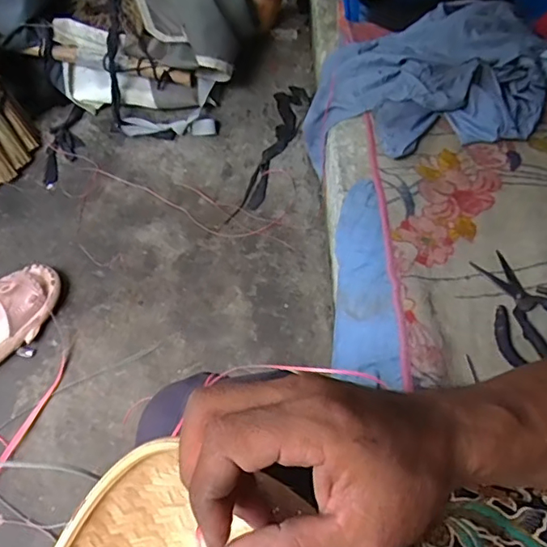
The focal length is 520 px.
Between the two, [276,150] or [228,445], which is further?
[276,150]

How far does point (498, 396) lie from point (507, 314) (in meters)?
0.494

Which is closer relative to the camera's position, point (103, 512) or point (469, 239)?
point (103, 512)

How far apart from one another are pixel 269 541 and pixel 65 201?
106.7 cm

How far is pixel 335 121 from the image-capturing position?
1013 millimetres

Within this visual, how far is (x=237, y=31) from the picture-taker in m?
1.108

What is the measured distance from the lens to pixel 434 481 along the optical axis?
0.245m

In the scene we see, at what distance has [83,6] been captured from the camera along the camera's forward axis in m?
1.136

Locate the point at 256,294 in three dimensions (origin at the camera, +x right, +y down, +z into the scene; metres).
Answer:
(-0.034, 0.041, 1.054)

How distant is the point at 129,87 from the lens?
1.170 m

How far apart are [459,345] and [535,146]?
450 mm

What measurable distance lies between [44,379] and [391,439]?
2.814 ft

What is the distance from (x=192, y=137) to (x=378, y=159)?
50.5cm

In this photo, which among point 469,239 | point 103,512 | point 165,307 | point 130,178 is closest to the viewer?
point 103,512

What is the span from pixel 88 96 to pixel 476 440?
1.155 metres

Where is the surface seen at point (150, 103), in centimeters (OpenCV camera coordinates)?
(-28.7, -39.6, 119.4)

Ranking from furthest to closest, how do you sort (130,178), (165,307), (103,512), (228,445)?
(130,178)
(165,307)
(103,512)
(228,445)

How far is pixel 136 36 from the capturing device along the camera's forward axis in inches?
43.57

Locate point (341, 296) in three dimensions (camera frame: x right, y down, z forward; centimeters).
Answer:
(10.4, 3.5, 80.4)

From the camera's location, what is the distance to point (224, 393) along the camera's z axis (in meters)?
0.244

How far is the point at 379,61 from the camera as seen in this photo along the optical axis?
1.001 m

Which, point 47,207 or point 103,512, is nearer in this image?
point 103,512

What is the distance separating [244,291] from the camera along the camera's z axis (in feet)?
3.471
